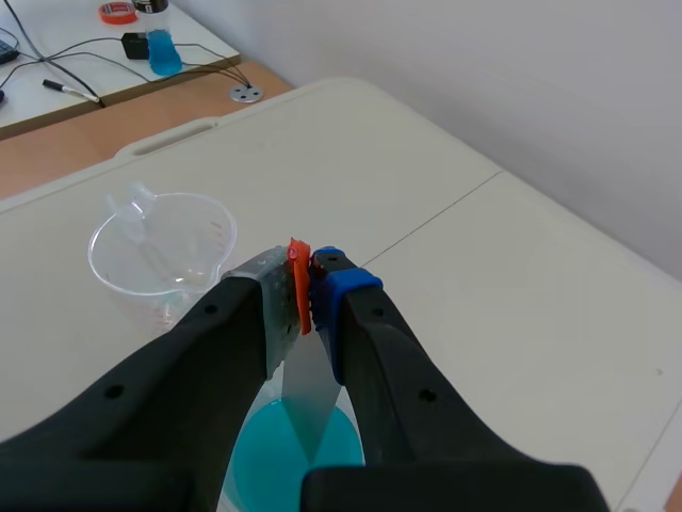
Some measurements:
Input: Estimate the distance from the camera to the point at (234, 140).
Output: 48 cm
Input: Which is further into the scene, the point at (572, 19) or the point at (137, 31)?
Output: the point at (137, 31)
Input: Estimate how far from the lens the point at (476, 210) is.
Output: 44 cm
Input: How far does the camera sit from the point at (49, 212)?
Output: 39 cm
